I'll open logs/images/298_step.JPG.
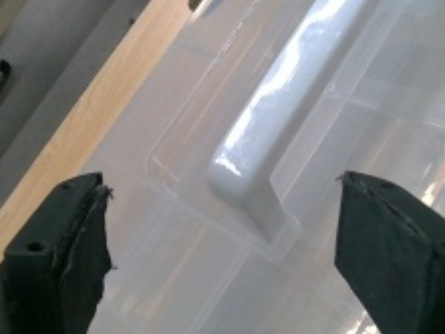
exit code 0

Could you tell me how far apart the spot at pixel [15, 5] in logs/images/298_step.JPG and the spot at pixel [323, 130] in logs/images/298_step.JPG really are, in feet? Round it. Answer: Roughly 4 feet.
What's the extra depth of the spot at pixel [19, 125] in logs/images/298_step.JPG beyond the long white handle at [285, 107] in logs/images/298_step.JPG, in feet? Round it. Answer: by 5 feet
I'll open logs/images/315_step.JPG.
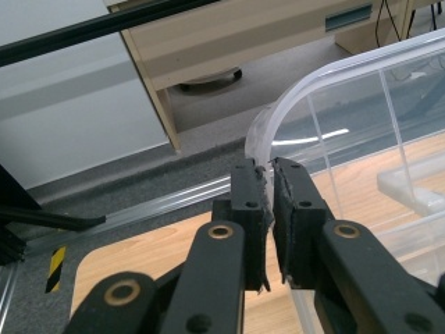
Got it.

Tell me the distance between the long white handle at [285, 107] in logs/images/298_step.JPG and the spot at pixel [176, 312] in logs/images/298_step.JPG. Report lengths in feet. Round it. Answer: Estimated: 1 foot.
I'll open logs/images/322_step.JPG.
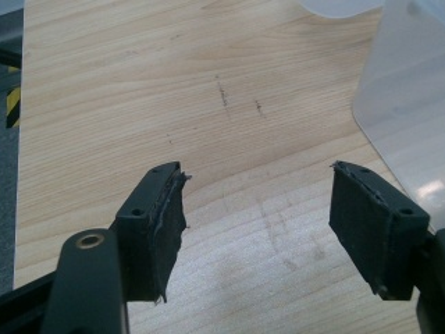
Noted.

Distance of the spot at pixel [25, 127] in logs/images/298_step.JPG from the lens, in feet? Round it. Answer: The depth is 5 feet.
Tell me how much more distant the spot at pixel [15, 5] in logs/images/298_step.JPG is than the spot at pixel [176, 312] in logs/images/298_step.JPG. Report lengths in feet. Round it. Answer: Looks like 3 feet.
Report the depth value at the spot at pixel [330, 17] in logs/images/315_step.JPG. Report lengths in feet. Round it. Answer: The depth is 4 feet.
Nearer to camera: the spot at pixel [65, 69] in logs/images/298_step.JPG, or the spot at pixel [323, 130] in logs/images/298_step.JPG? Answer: The spot at pixel [323, 130] in logs/images/298_step.JPG.
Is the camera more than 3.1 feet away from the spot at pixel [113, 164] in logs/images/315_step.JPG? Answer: Yes
